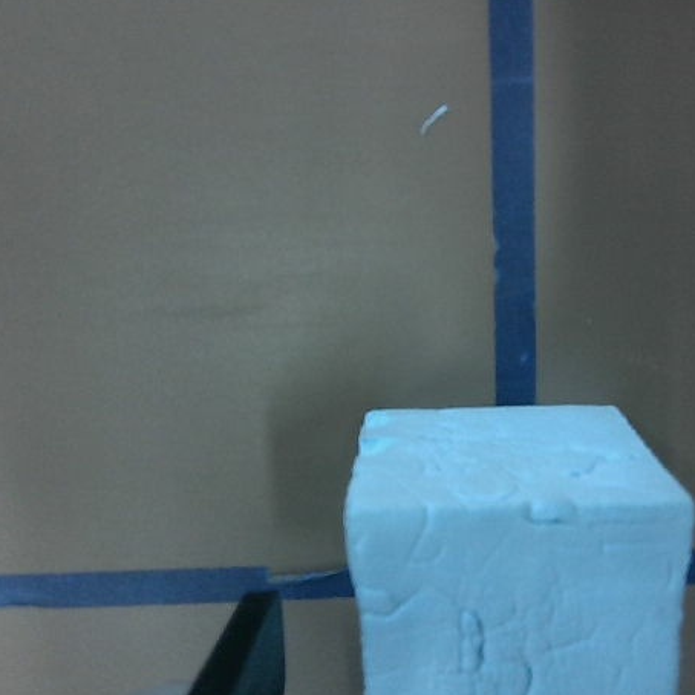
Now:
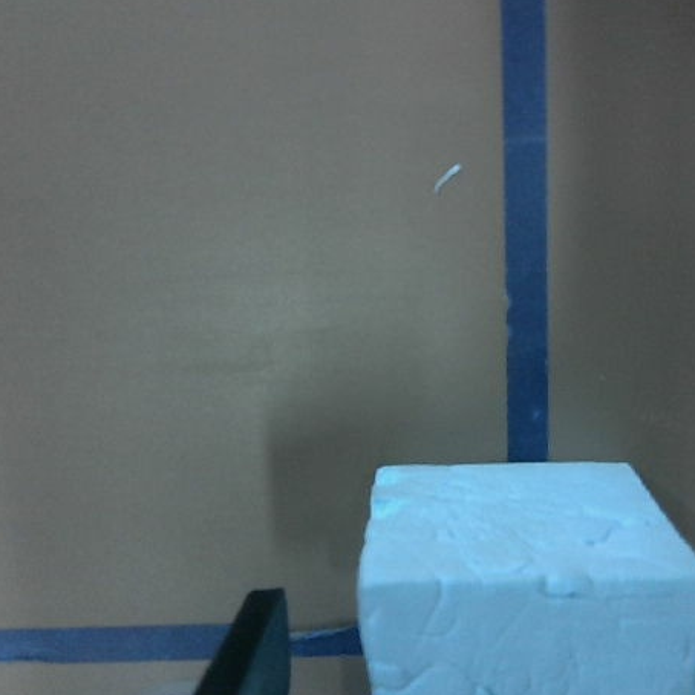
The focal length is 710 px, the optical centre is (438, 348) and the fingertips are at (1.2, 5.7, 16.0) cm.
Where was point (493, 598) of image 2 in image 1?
[478, 525]
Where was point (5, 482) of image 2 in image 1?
out of view
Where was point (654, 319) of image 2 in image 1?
[643, 261]
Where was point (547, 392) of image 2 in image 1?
[534, 336]
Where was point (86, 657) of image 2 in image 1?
[80, 602]
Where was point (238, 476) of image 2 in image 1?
[229, 425]
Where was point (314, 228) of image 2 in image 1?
[301, 171]
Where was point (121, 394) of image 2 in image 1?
[110, 339]
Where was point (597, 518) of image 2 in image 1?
[583, 453]
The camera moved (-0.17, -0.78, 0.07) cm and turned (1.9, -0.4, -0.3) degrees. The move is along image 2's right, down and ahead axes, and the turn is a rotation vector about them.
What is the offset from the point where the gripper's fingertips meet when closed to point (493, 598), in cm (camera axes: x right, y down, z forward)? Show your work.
Same point in image 1: (478, 525)
Lens distortion: small
With the camera's turn undone = (478, 525) rotated by (-1.9, 0.4, 0.3) degrees = (482, 551)
Shift in y = 551 - 598 = -47 px
Pixels from centre = 551 - 348 = 203 px
Depth = (focal length * move down - pixels from centre * move ahead) / shift = (710 * (-0.78) - 203 * 0.07) / (-47) = (-553.8 - 14.21) / (-47) = -568.01 / (-47) = 12.1 cm
Right of the camera = (x - centre x) * depth / focal length = (493 - 438) * 12.1 / 710 = 0.9 cm
Down from the camera = (y - centre y) * depth / focal length = (598 - 348) * 12.1 / 710 = 4.3 cm
Offset = (right, down, depth) - fingertips = (0.9, 4.3, 12.1) - (1.2, 5.7, 16.0) = (-0.3, -1.4, -3.9) cm
Would closing now pinch that exact spot? no
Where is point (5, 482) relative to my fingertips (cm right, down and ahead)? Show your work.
Same point in image 1: out of view, so can't triangulate
Depth by eye ~ 17.6 cm
Right of the camera = (x - centre x) * depth / focal length = (5 - 438) * 17.6 / 710 = -10.7 cm
Down from the camera = (y - centre y) * depth / focal length = (482 - 348) * 17.6 / 710 = 3.3 cm
Offset = (right, down, depth) - fingertips = (-10.7, 3.3, 17.6) - (1.2, 5.7, 16.0) = (-11.9, -2.4, 1.6) cm
Would closing now pinch that exact spot? no
